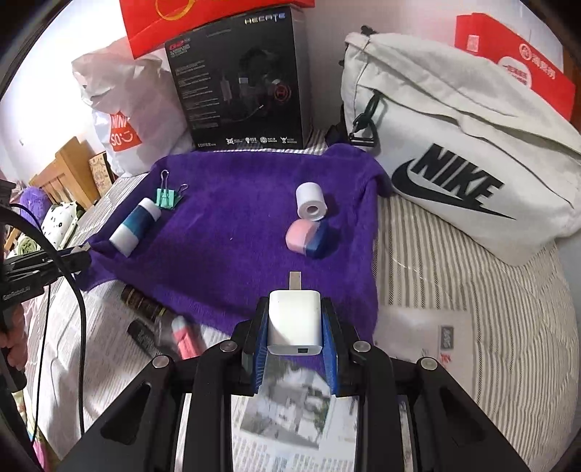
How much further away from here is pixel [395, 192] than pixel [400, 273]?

Roughly 6.5 cm.

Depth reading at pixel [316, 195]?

Looks like 21.6 cm.

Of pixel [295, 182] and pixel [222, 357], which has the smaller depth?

Pixel [222, 357] sits closer.

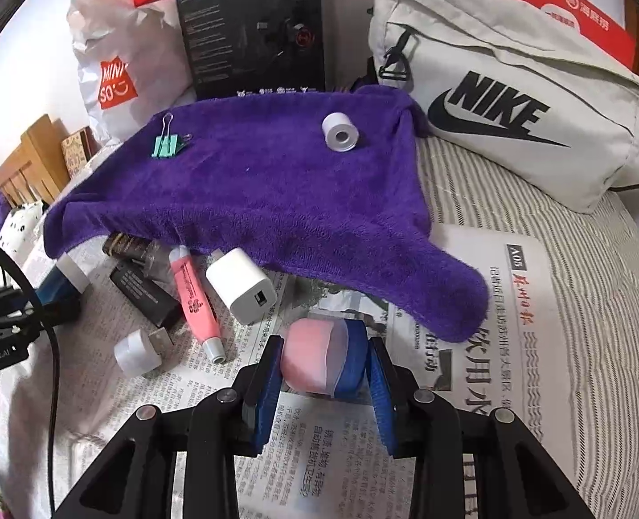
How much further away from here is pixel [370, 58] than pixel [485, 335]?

Roughly 22.2 cm.

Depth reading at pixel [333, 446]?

Looks like 10.1 cm.

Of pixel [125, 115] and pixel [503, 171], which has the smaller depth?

Pixel [503, 171] sits closer.

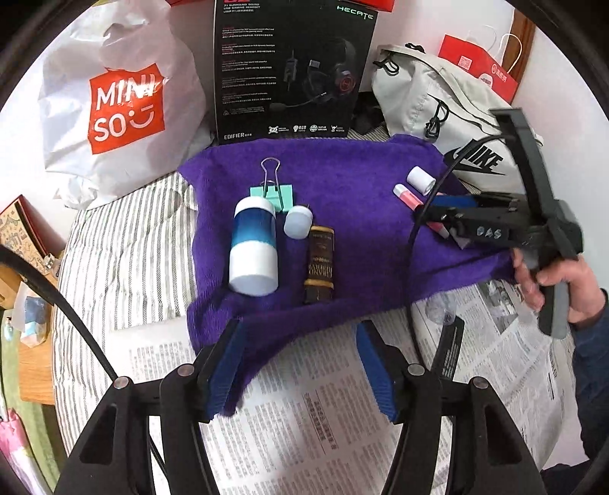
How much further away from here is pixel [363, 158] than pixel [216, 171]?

Roughly 6.5 cm.

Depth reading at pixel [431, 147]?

Looks like 28.7 cm.

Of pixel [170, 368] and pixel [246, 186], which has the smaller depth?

Pixel [170, 368] sits closer.

